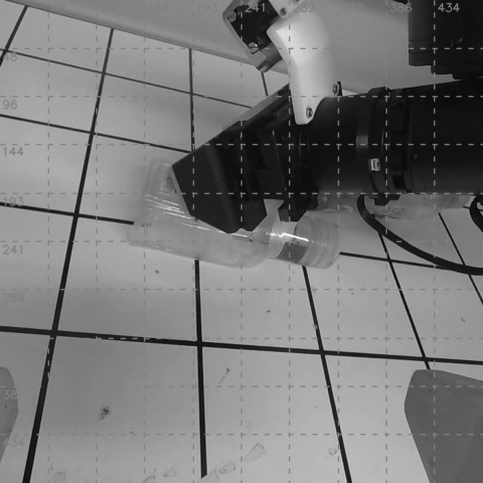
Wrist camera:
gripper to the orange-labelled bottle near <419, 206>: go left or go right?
right

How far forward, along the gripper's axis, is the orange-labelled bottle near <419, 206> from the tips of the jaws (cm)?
30.5 cm

